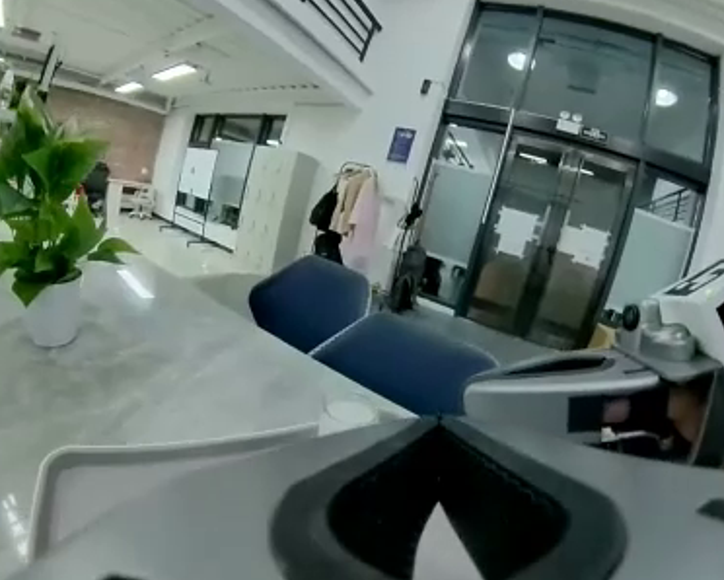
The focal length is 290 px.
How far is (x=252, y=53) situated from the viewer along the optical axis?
10.074 feet

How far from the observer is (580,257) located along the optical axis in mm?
2763

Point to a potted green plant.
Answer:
(41, 222)

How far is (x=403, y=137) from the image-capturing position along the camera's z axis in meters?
3.369

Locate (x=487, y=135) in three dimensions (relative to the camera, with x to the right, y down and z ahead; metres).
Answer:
(1.487, -1.950, 3.139)

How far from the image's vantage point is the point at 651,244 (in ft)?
7.602

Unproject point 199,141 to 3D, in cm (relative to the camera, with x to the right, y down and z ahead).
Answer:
(-368.2, -314.5, 591.4)

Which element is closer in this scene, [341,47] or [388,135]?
[341,47]

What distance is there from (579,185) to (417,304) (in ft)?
8.185

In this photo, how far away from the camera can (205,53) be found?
321.3 cm

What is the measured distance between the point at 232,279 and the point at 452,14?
449.1cm

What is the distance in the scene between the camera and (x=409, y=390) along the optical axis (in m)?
0.500

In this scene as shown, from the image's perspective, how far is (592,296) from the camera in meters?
2.729

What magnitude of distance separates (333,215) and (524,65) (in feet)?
10.282

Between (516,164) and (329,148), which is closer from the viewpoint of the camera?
(516,164)

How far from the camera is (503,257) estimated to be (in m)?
3.242

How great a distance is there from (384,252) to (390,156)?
3.999ft

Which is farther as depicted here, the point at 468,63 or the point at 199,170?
the point at 199,170
